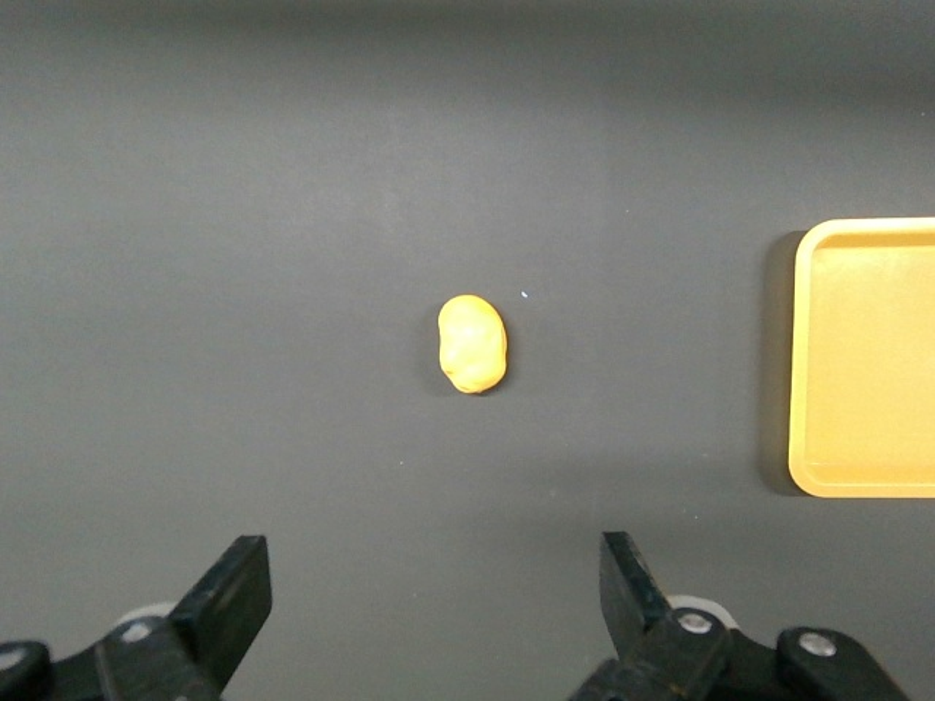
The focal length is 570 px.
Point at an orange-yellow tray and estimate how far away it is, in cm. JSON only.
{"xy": [862, 416], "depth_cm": 55.7}
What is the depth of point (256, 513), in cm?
61.0
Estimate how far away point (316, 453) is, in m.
0.600
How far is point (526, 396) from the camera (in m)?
0.582
